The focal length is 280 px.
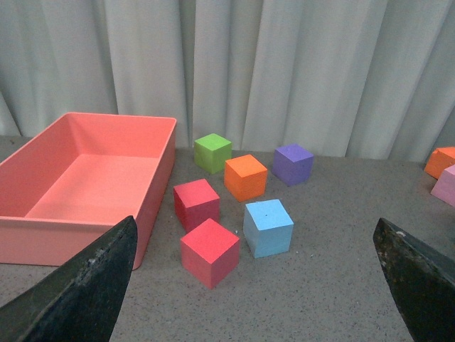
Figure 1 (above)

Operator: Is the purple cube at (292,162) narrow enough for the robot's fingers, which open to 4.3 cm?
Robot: Nope.
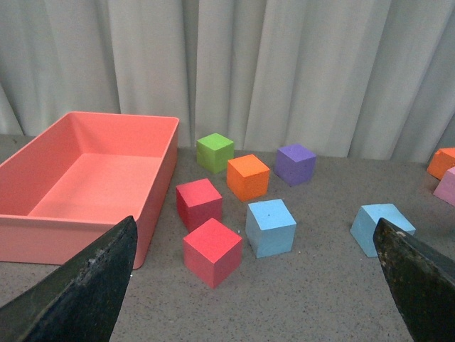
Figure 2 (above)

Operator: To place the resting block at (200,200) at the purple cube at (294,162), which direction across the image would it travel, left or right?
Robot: Right.
